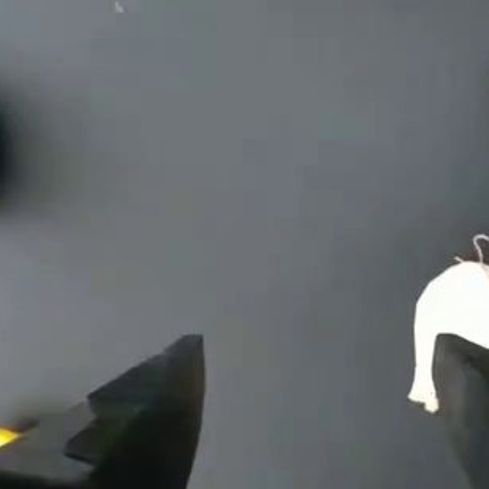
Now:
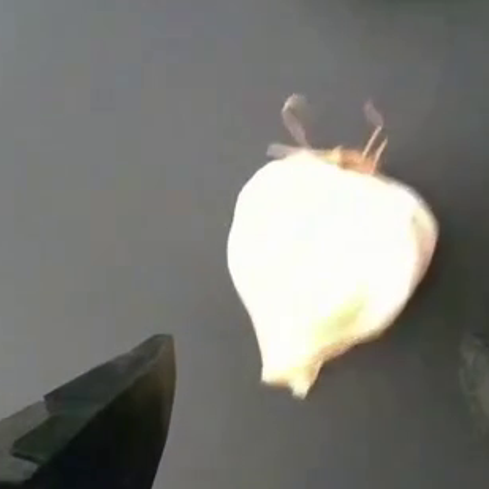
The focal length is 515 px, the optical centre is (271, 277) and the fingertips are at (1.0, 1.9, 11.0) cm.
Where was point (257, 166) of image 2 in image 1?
[444, 269]
